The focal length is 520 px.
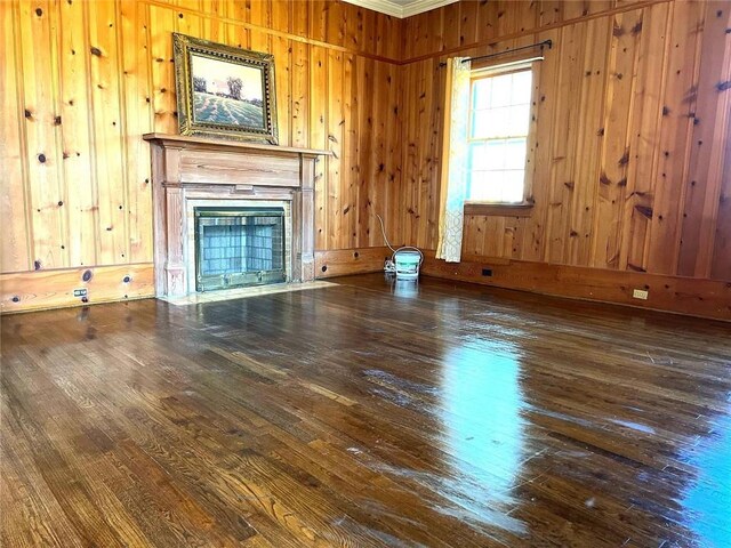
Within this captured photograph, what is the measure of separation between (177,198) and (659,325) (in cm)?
419

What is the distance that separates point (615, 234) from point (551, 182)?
0.84 m

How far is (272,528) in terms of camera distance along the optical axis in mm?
1477

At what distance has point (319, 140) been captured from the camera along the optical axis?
597 centimetres

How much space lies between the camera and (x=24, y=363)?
9.37ft

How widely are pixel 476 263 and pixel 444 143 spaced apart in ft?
4.78

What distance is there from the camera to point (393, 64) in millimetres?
6594

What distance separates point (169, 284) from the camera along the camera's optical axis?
15.8 feet

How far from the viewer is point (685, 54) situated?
4391mm

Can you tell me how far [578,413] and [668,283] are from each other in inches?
112

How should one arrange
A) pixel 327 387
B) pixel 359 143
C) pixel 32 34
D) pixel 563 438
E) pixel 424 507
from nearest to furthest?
pixel 424 507
pixel 563 438
pixel 327 387
pixel 32 34
pixel 359 143

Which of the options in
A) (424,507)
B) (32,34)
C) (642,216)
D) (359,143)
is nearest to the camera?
(424,507)

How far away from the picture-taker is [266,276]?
218 inches

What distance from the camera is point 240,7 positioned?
5117mm

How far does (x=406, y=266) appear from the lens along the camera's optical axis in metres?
6.25

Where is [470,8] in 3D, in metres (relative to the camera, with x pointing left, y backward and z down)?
(-1.17, -5.88, -2.98)

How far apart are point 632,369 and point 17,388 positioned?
3.20 metres

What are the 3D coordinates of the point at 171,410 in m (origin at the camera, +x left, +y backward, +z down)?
(0.84, -2.27, 0.59)

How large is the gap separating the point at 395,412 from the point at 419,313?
6.83ft

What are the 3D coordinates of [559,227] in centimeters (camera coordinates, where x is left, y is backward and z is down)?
(-195, -527, -47)

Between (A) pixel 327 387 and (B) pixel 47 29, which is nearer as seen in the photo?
(A) pixel 327 387

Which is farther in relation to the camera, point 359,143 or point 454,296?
point 359,143
